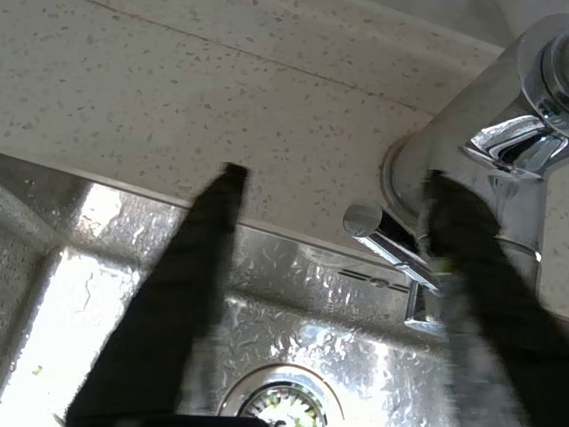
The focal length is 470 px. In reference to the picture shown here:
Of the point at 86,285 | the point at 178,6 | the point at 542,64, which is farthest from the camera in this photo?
the point at 86,285

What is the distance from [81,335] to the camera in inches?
15.44

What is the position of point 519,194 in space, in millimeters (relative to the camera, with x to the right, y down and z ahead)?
(81, -6, 160)

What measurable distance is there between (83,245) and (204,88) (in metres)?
0.214

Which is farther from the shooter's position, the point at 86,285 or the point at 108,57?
the point at 86,285

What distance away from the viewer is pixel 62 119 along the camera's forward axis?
0.228 m

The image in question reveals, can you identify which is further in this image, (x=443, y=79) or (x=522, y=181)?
(x=443, y=79)

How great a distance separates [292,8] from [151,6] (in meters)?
0.071

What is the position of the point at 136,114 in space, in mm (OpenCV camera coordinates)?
(-74, -49, 234)

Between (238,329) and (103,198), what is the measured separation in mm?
209

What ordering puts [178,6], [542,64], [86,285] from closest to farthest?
[542,64], [178,6], [86,285]

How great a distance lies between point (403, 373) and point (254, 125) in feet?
0.976

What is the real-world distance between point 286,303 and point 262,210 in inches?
7.68

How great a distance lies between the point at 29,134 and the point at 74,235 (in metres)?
0.153

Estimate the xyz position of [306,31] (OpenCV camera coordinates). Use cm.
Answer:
(1.1, -8.7, 22.5)

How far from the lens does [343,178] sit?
0.240 m

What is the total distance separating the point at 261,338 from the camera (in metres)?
0.415

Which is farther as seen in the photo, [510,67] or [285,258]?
[285,258]

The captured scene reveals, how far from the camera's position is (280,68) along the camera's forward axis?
0.245 m

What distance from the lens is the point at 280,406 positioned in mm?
406

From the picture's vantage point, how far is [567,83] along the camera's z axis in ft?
0.441

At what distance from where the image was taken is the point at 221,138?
23.8 centimetres

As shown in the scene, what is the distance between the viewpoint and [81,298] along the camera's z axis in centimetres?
39.8
